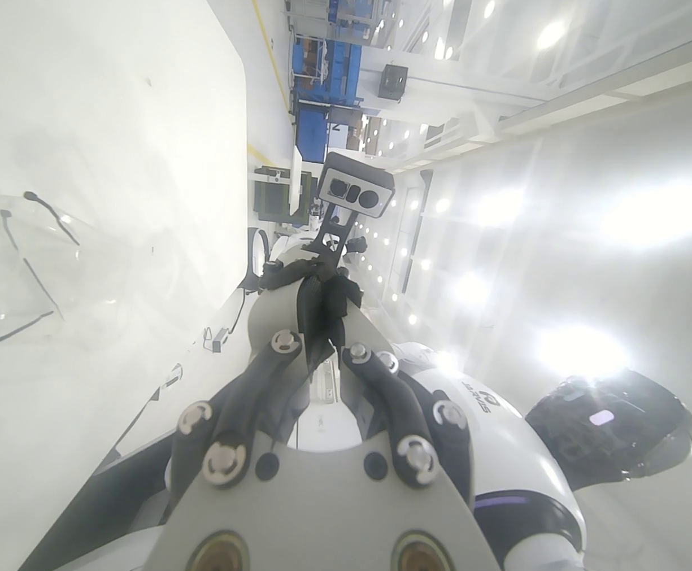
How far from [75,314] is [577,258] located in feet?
15.833

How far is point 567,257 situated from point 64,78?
4868mm

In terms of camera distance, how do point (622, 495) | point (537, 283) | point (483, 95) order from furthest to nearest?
point (483, 95), point (537, 283), point (622, 495)

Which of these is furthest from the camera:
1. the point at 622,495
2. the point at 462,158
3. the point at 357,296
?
the point at 462,158

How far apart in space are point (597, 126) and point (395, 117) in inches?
118.12

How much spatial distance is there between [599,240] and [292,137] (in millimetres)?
5276

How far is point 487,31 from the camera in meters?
4.416

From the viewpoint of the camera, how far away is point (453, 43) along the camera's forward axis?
4.748 meters

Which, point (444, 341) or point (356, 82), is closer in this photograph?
point (356, 82)

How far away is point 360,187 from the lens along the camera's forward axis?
230 mm

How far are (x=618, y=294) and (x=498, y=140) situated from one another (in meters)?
3.164

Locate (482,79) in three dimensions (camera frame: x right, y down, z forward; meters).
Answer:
(2.261, -3.455, 4.432)

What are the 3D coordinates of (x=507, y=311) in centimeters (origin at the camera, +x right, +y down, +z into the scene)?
(265.5, 43.8, 440.4)

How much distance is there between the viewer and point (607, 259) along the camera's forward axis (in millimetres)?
3396

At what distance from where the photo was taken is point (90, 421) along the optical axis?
0.810 feet

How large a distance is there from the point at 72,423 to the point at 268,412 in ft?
0.994

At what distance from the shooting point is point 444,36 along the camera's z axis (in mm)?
4664

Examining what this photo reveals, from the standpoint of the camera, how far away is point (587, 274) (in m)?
3.556

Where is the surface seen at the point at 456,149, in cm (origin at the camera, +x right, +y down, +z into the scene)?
(216.2, -271.4, 522.7)

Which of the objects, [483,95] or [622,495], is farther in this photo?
[483,95]

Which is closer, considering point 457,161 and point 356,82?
point 356,82

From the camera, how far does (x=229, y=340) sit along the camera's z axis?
2.853 meters

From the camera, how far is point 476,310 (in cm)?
489.0
